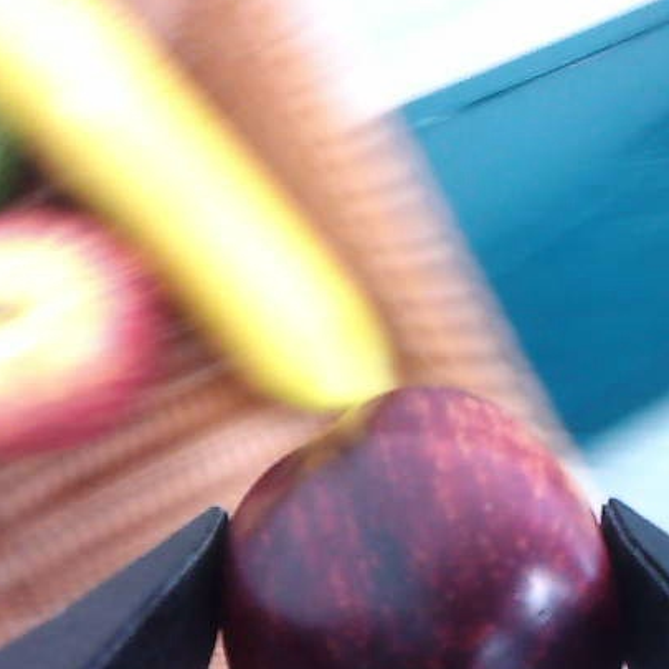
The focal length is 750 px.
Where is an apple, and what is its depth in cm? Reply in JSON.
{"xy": [418, 590], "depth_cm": 9.6}
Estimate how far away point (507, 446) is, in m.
0.11
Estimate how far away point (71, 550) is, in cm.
25.5
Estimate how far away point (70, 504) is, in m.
0.26
